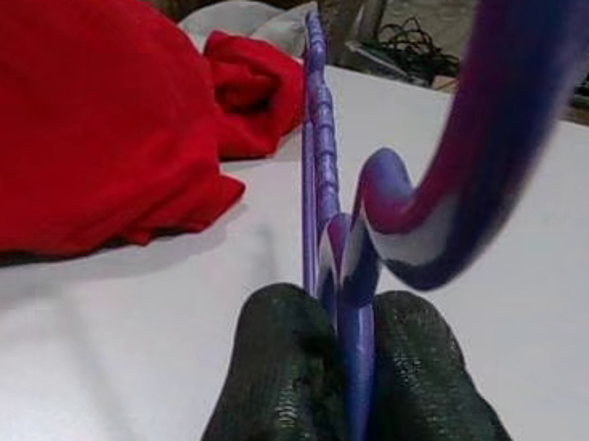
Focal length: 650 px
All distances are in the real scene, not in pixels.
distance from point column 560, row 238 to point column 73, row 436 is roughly 13.2 inches
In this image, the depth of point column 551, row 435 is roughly 9.8 inches.
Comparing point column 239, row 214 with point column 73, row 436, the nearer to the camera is point column 73, row 436.
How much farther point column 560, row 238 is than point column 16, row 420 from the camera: 8.4 inches.
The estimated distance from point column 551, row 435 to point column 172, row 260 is 7.4 inches.
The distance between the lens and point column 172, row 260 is 12.6 inches.
